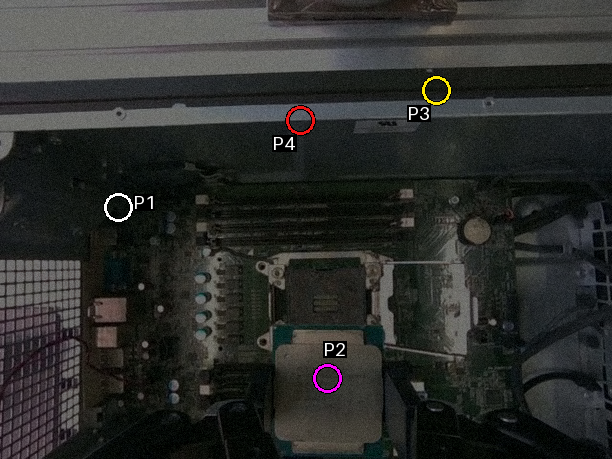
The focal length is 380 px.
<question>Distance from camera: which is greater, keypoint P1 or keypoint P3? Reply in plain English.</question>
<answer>Keypoint P1 is more distant.</answer>
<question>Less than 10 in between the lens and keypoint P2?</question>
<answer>Yep</answer>
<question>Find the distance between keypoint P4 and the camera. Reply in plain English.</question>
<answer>Depth: 5.6 in.</answer>
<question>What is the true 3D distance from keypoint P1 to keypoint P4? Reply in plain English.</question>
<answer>My estimate is 8.1 in.</answer>
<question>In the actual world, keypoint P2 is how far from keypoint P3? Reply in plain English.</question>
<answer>approx 4.7 in</answer>
